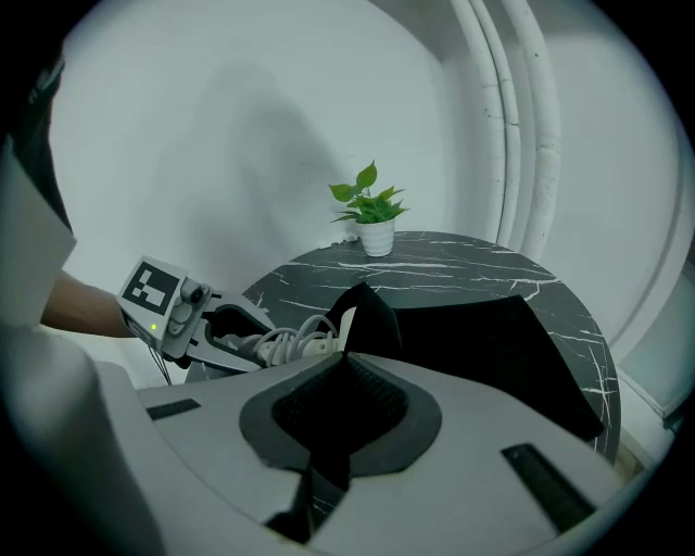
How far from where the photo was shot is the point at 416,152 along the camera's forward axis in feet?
1.862

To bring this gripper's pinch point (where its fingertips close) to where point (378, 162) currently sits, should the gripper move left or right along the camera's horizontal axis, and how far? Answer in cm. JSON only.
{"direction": "right", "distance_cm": 11.9}

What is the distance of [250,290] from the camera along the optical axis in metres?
0.417

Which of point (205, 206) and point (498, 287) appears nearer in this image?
point (498, 287)

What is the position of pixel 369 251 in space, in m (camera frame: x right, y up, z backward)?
(0.059, 0.066, -0.442)

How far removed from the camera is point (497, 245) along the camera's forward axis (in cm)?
37.6

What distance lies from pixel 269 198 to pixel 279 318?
1.206 ft

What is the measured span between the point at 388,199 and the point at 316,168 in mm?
270

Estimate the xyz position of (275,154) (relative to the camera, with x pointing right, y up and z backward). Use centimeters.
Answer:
(-21.5, 35.7, -39.6)

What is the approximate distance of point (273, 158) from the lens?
398 mm

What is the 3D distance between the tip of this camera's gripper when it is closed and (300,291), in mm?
282

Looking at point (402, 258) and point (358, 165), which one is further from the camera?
point (358, 165)

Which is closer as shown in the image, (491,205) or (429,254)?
(429,254)

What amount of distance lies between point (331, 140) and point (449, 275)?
524 millimetres

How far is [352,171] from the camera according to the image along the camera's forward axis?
0.511m

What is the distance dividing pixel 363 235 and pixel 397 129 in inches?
19.35

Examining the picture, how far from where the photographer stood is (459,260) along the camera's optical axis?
35.4 cm

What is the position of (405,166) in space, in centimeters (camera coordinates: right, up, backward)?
(23.5, 44.7, -57.9)

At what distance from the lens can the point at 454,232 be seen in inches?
33.65

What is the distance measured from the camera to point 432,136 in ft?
1.823

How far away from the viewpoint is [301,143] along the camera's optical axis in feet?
1.348

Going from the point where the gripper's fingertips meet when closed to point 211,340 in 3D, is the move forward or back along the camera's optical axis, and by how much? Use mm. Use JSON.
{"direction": "forward", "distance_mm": 48}

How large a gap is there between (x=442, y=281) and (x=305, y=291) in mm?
293

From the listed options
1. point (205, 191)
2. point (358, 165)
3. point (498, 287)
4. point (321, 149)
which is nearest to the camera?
point (498, 287)

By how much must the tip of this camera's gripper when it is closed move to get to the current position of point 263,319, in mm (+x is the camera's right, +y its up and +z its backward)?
(-112, -9, -104)

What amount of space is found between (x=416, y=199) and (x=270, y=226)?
61.3 centimetres

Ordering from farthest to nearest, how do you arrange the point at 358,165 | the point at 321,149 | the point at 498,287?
the point at 358,165, the point at 321,149, the point at 498,287
